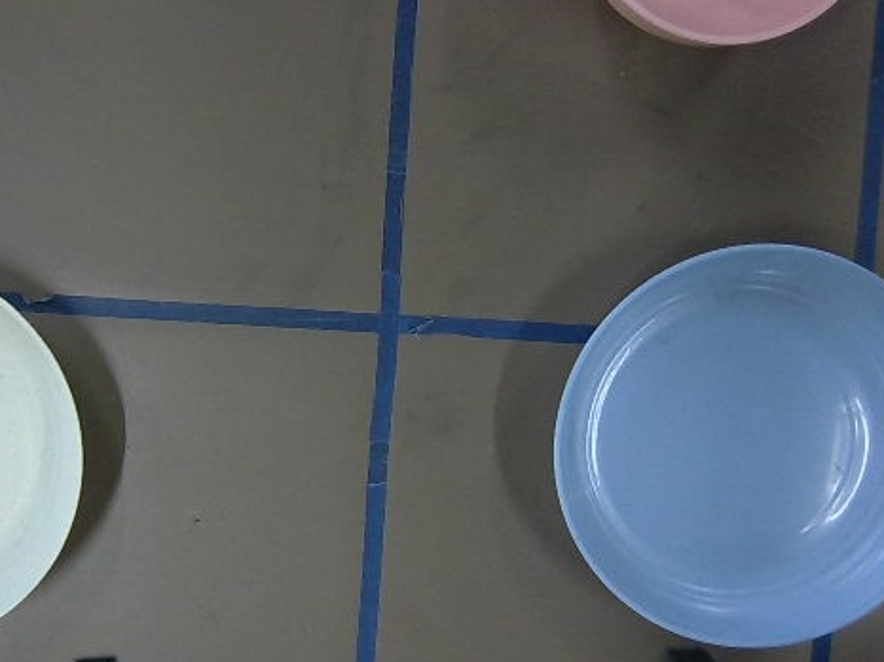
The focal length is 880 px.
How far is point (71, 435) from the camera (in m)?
0.448
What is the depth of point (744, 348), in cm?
44.8
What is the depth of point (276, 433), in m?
0.464
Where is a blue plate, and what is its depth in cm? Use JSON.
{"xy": [738, 477], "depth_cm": 45.4}
